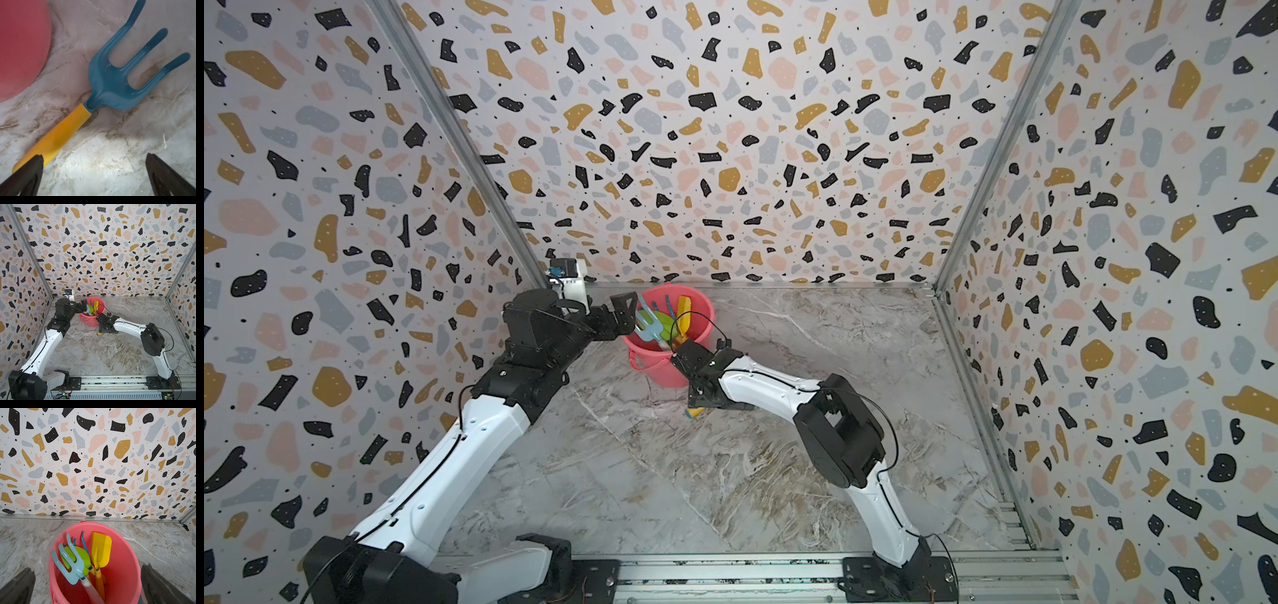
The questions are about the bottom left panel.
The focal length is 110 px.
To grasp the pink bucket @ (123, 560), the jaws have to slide right.
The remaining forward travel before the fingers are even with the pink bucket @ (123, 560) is 15.1 centimetres.
